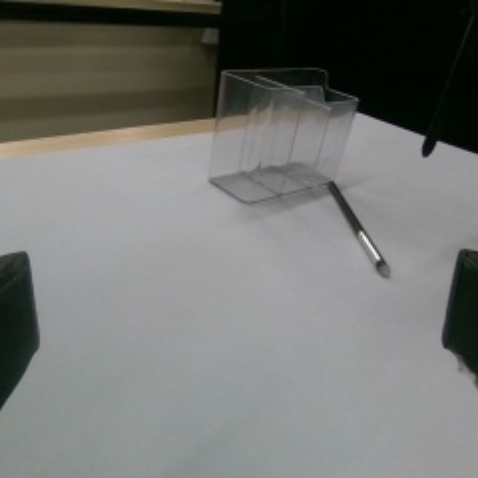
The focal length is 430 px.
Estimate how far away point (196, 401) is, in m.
0.20
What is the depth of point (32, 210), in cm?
32.6
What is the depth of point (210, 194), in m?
0.39
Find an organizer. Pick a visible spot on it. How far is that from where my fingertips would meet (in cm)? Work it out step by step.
Where the fingertips would meet: pixel (234, 268), depth: about 11.4 cm
Organizer: pixel (283, 120), depth: about 34.7 cm
Forward = object depth - fingertip depth = 34.7 - 11.4 = 23.3 cm
Right of the fingertips: about 5.9 cm
Down from the fingertips: about -10.3 cm
Total distance = sqrt(forward^2 + right^2 + down^2) = sqrt(23.3^2 + 5.9^2 + (-10.3)^2) = 26.1 cm
